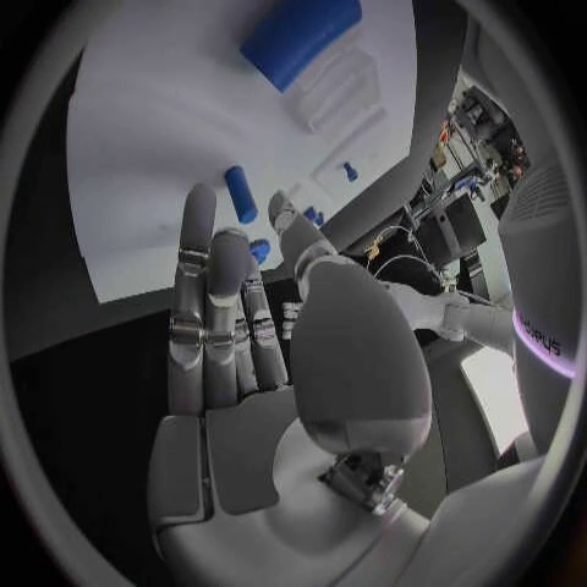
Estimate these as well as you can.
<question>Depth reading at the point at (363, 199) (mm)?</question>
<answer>about 344 mm</answer>
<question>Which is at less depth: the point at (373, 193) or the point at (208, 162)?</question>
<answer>the point at (208, 162)</answer>
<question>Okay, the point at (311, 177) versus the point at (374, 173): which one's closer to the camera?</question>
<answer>the point at (311, 177)</answer>
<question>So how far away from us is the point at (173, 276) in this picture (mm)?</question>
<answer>about 207 mm</answer>
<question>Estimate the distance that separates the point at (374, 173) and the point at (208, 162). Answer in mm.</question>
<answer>about 270 mm</answer>
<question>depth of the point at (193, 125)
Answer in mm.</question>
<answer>about 77 mm</answer>
